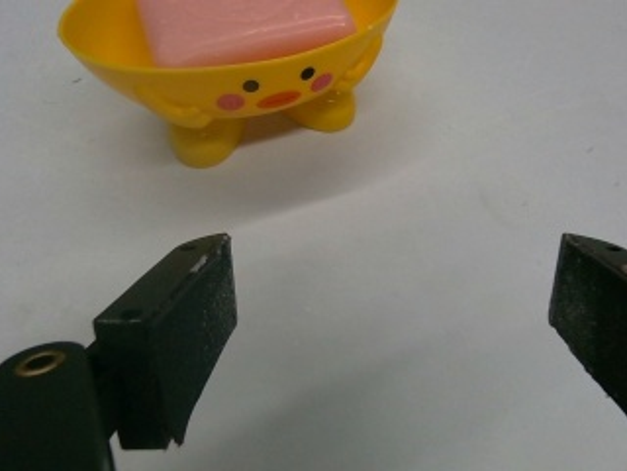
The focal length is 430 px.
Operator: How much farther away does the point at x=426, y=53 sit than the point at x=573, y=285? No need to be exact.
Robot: That's about 15 cm.
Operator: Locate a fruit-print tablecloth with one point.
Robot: I can't find the fruit-print tablecloth in this picture.
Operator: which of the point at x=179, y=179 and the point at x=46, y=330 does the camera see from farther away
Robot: The point at x=179, y=179 is further.
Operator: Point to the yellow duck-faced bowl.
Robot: x=232, y=83
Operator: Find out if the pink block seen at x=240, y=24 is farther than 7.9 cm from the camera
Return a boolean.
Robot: true
